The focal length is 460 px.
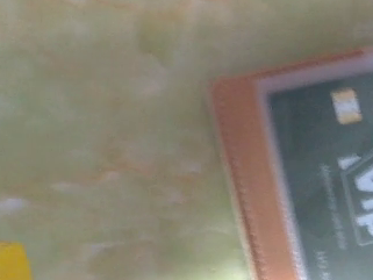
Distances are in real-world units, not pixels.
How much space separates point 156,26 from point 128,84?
0.023 m

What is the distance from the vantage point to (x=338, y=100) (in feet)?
0.503

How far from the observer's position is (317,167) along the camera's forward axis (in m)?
0.153

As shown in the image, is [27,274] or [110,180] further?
[110,180]

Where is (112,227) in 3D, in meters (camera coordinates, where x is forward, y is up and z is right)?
(0.157, -0.028, -0.024)

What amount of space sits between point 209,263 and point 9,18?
0.345 ft

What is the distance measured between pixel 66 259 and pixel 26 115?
0.048 meters

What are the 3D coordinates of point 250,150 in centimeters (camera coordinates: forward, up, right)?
(15.5, -0.3, 2.2)

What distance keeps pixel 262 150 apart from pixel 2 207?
8.5 centimetres

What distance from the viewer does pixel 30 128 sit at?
156 mm

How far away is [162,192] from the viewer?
15.8 cm

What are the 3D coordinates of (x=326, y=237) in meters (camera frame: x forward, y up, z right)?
(0.153, -0.033, 0.048)

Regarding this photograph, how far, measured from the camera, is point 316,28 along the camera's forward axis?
0.537 feet

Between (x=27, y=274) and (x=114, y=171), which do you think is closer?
(x=27, y=274)

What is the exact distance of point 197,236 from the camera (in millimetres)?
158

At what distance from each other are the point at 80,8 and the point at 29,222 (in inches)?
2.83

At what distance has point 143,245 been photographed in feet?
0.515

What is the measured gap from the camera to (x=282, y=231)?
153mm

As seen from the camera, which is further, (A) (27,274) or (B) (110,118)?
(B) (110,118)

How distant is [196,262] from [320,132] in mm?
60

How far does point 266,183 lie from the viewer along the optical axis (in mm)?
154
